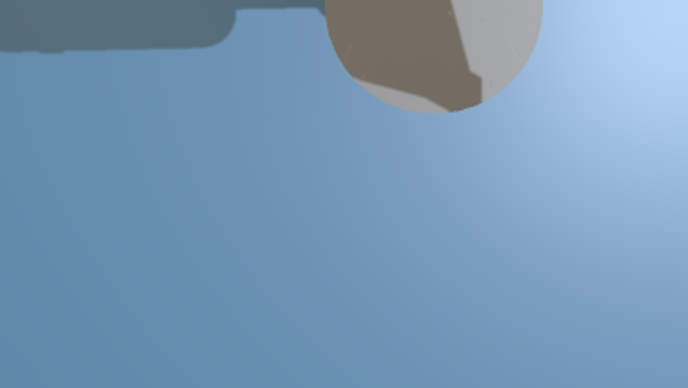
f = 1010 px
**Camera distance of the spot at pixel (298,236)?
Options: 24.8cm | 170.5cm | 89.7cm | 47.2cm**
24.8cm

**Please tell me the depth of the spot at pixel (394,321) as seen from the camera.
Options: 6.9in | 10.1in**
10.1in

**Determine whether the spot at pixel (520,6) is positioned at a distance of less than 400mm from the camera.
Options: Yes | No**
Yes

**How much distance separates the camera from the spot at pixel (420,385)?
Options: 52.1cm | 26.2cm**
26.2cm

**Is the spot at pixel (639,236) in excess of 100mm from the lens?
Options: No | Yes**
Yes

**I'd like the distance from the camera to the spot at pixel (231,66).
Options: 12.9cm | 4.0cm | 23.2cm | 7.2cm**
23.2cm

